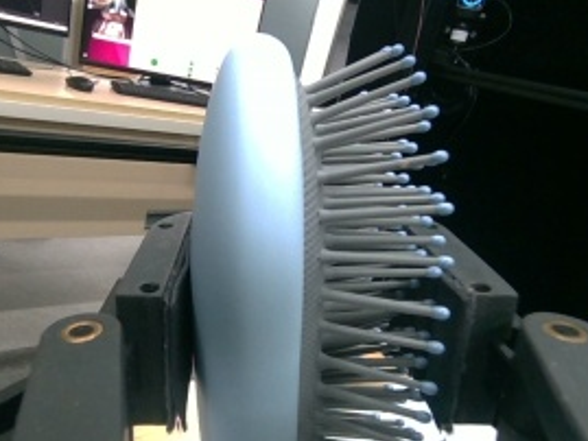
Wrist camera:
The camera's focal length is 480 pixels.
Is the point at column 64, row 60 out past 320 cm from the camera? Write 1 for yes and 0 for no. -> 0
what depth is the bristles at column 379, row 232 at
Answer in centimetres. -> 8.8 cm
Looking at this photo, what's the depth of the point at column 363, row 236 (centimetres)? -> 8.7 cm
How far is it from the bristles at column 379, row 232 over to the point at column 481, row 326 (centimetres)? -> 2.3 cm
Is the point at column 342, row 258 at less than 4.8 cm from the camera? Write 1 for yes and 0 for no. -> 0
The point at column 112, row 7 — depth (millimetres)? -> 1471 mm
